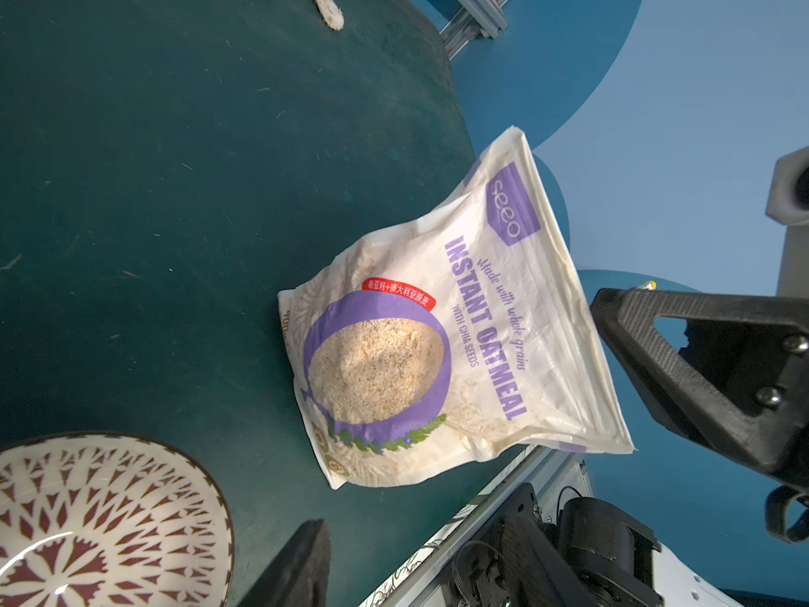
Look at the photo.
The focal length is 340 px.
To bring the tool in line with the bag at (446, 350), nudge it right.
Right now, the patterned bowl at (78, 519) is sixteen centimetres from the gripper tips.
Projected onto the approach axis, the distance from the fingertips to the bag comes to ten centimetres.
